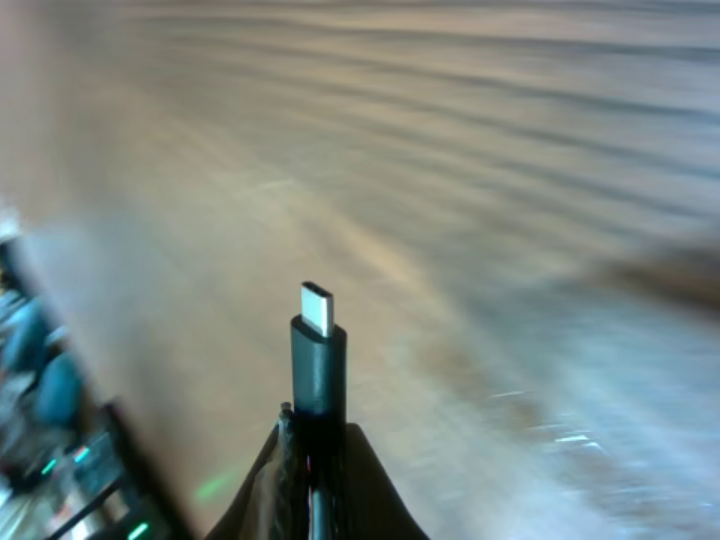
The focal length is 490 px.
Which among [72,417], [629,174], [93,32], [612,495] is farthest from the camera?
[72,417]

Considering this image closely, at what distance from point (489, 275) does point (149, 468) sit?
0.450 meters

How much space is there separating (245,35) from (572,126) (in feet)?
0.360

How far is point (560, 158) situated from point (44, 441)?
2.217 metres

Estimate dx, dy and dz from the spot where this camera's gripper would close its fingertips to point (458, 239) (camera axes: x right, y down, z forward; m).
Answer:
(0.029, -0.042, 0.026)

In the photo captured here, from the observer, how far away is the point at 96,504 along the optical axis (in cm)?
44.0

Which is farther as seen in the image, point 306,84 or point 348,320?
point 348,320

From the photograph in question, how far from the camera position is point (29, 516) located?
157.2 cm

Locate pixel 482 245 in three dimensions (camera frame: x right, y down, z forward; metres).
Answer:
(0.029, -0.006, 0.117)

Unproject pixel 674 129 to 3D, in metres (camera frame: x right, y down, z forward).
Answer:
(0.052, -0.023, 0.083)

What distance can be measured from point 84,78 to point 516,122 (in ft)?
0.879

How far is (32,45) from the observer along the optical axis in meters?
0.328

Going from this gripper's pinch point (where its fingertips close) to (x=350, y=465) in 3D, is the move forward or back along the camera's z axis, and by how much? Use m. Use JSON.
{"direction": "back", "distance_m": 0.022}

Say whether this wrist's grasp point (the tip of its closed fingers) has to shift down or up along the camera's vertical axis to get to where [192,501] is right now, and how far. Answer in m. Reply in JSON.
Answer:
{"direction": "down", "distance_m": 0.150}

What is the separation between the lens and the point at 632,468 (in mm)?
107

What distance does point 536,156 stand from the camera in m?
0.101

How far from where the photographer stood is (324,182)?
0.490 feet

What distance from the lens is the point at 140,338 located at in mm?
354

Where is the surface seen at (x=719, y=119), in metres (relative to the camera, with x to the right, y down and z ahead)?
(0.056, -0.024, 0.079)

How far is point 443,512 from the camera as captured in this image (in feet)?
0.520

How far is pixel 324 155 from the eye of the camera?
5.74 inches

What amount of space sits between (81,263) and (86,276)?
1.3 centimetres

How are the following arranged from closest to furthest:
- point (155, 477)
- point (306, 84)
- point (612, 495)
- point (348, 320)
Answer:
point (612, 495) < point (306, 84) < point (348, 320) < point (155, 477)

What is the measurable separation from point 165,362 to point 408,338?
0.236 meters

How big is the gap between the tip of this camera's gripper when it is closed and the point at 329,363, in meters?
0.022

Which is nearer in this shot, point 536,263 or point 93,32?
point 536,263

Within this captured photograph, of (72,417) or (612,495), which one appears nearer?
(612,495)
